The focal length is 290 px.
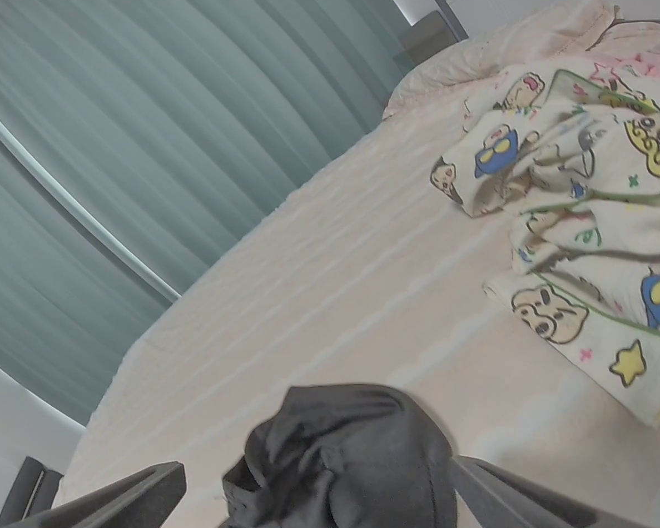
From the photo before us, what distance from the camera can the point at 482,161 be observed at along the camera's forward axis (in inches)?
9.10

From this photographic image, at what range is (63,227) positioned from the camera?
1160 millimetres

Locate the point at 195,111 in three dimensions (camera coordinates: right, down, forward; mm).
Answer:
(-576, -699, 1166)

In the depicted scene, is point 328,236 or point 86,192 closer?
point 328,236

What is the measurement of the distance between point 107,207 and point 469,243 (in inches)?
61.51

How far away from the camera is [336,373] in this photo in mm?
234

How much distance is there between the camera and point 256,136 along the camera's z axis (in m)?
1.265

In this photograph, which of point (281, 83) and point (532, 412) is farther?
point (281, 83)

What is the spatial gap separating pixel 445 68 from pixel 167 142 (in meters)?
1.136

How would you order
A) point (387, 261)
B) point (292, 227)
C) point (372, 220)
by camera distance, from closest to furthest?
point (387, 261)
point (372, 220)
point (292, 227)

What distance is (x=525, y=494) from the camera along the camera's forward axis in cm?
5.2

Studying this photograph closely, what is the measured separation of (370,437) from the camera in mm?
150

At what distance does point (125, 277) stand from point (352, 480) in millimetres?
1636

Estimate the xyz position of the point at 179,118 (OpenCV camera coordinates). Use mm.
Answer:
(-651, -677, 1159)

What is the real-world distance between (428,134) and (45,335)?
2.252 metres

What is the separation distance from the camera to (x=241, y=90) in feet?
3.875

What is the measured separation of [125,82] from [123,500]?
1.588 metres

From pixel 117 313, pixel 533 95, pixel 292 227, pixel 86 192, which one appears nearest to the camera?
pixel 533 95

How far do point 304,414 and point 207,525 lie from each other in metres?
0.146

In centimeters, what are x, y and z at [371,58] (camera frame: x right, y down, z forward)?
(20.3, -98.0, 125.6)

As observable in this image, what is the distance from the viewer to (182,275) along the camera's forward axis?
1.410m

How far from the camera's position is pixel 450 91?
69.2 cm
